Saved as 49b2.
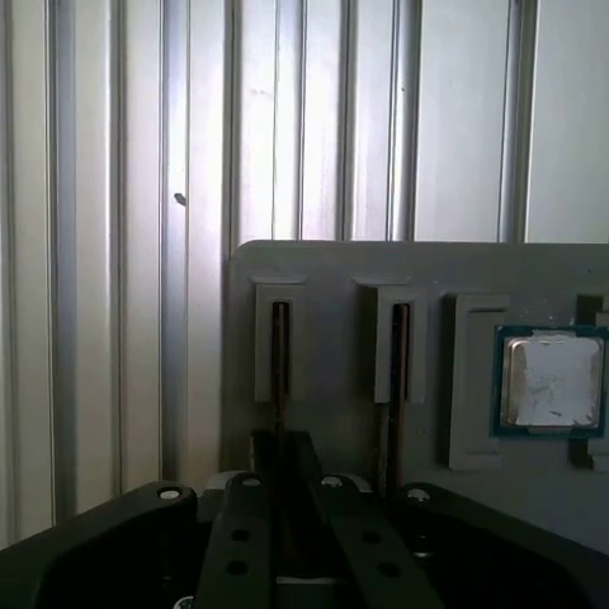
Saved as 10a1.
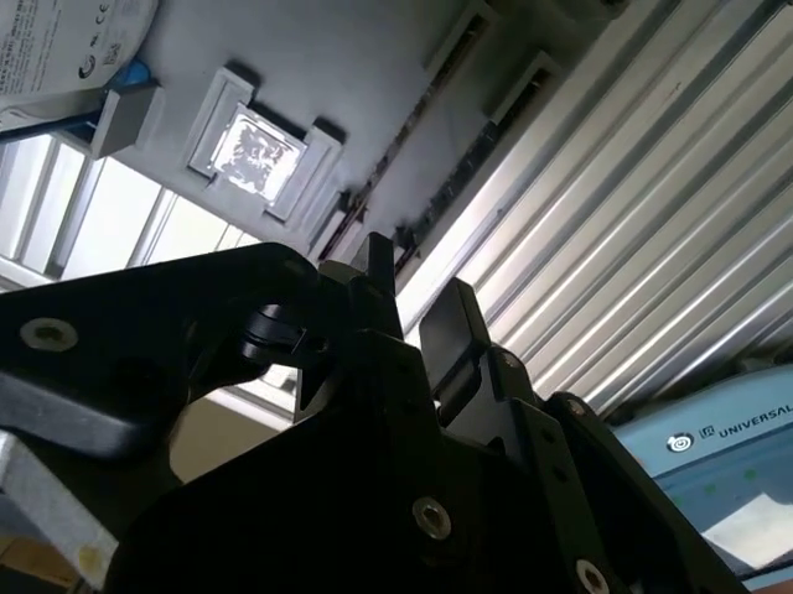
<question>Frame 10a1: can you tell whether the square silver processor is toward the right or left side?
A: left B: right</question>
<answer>A</answer>
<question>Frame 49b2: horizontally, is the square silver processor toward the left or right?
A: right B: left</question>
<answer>A</answer>
